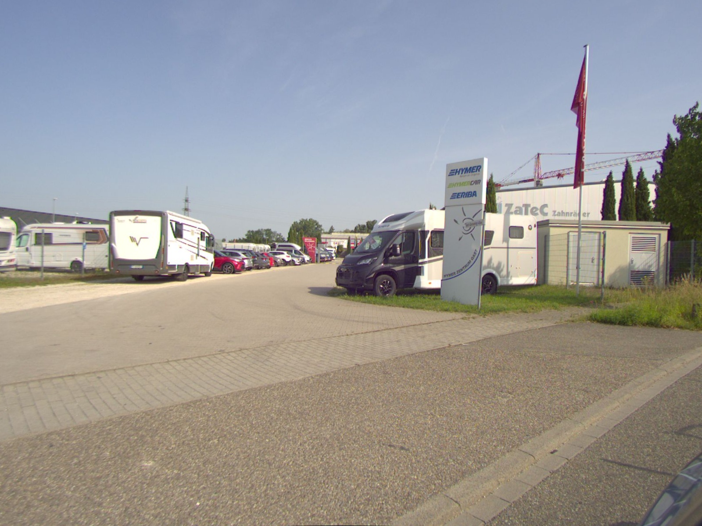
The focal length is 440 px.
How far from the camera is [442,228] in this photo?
543 inches

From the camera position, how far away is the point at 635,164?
29652 mm

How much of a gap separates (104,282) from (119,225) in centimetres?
228

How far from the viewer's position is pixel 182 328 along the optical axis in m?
7.37

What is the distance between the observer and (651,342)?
25.0ft

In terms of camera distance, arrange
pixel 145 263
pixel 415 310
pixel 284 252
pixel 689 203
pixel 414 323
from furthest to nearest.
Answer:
pixel 284 252
pixel 145 263
pixel 689 203
pixel 415 310
pixel 414 323

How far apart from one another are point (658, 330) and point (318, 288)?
10282mm

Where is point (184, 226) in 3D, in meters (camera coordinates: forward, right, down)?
(19.17, -7.40, -1.55)

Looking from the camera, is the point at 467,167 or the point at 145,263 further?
the point at 145,263

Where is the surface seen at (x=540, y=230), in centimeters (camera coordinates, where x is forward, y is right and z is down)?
(1960, 846, -139)

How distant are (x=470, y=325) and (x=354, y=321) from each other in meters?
2.27

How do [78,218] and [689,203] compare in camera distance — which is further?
[78,218]

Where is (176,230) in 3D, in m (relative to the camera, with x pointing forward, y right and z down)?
(17.85, -7.21, -1.29)

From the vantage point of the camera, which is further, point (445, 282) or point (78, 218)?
point (78, 218)

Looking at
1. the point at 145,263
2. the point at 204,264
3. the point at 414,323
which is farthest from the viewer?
the point at 204,264

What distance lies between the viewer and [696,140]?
11.4 metres

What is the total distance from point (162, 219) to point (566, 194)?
4091 centimetres

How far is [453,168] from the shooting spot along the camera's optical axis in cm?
1282

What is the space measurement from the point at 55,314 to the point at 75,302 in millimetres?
2195

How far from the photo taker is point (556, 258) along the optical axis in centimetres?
1835

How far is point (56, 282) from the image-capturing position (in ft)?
55.5

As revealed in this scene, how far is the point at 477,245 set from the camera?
12.2 meters

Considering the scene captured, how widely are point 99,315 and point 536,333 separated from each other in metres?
8.32
